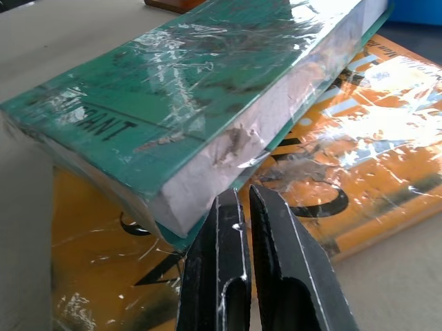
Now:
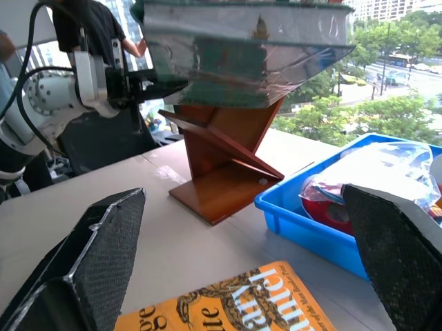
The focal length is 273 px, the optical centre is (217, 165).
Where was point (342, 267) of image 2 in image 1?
[434, 15]
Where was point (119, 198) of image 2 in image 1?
on the gripper
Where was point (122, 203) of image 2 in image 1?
on the gripper
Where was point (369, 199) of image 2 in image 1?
on the gripper
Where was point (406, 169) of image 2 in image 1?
out of view
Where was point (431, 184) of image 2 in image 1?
out of view
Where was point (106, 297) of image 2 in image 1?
on the gripper
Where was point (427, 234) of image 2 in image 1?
on the gripper
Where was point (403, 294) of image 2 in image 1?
on the gripper
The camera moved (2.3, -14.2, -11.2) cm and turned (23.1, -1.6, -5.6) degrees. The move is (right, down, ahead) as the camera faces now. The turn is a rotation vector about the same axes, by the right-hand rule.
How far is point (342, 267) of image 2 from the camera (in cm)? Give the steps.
Same point in image 1: (434, 15)
Lens distortion: small
With the camera's turn undone = (434, 15) rotated by (-23.1, 1.6, 5.6) degrees = (429, 155)
Parallax in y = 155 - 267 = -112 px
Pixels from centre = 155 - 165 = -10 px
Depth = (focal length * move down - pixels from centre * move ahead) / parallax = (273 * (-14.2) - (-10) * (-11.2)) / (-112) = (-3876.6 - 112) / (-112) = -3988.6 / (-112) = 35.6 cm
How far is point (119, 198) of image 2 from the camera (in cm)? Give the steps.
Same point in image 1: it moves with the camera, so can't triangulate
Depth by eye ≈ 8.1 cm
